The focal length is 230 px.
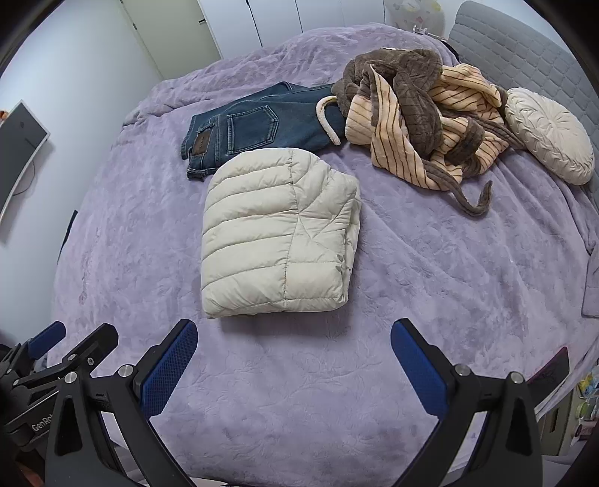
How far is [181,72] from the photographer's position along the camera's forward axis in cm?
147.1

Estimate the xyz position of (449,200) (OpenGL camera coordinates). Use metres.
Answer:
(0.314, 0.111, -0.381)

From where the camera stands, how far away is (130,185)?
23.46 inches

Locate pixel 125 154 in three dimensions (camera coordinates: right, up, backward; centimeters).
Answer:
(-72.6, 43.3, -72.0)

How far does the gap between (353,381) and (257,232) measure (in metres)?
0.254

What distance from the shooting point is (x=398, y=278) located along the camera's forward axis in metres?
0.334

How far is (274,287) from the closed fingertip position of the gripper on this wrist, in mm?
162

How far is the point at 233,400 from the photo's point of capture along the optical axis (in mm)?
294

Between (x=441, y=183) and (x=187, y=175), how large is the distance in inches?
23.02

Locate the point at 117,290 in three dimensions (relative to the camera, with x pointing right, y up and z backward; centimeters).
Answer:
(-42.9, -8.5, -43.3)

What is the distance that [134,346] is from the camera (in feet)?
1.219

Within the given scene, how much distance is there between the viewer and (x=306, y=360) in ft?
1.008

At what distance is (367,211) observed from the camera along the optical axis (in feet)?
1.317

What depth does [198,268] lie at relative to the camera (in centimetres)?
41.9

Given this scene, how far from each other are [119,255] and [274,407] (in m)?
0.514

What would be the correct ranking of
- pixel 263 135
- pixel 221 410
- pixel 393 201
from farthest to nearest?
1. pixel 263 135
2. pixel 393 201
3. pixel 221 410

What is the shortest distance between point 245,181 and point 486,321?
1.571 ft

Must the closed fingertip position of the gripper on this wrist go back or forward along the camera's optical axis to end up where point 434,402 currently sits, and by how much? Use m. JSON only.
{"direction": "back", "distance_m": 0.067}

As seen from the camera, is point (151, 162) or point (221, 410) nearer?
point (221, 410)

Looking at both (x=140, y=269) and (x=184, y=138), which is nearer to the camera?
(x=140, y=269)

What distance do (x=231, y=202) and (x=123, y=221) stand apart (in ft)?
1.395

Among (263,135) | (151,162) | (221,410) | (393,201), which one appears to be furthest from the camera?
(151,162)

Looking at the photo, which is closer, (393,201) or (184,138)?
(393,201)

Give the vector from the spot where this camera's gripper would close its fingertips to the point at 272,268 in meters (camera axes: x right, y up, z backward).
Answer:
(-0.030, 0.019, -0.171)

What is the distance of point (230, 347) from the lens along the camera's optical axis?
0.341 meters

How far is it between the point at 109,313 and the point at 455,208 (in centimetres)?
80.6

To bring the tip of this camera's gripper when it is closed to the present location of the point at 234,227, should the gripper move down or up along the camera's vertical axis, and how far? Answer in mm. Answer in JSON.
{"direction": "up", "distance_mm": 78}
